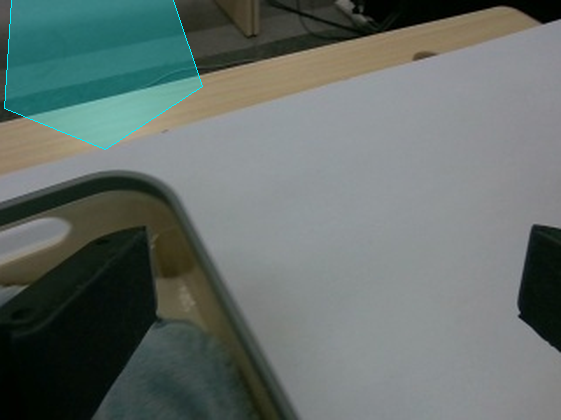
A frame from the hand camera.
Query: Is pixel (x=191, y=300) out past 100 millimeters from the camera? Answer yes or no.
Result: yes
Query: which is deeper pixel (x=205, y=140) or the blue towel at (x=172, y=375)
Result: pixel (x=205, y=140)
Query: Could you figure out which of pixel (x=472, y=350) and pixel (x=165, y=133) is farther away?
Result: pixel (x=165, y=133)
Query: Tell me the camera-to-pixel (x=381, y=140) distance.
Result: ~370 millimeters
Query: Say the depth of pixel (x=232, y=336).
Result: ~243 millimeters
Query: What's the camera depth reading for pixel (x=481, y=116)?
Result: ~400 millimeters
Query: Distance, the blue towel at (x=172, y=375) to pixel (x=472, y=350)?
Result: ~193 millimeters
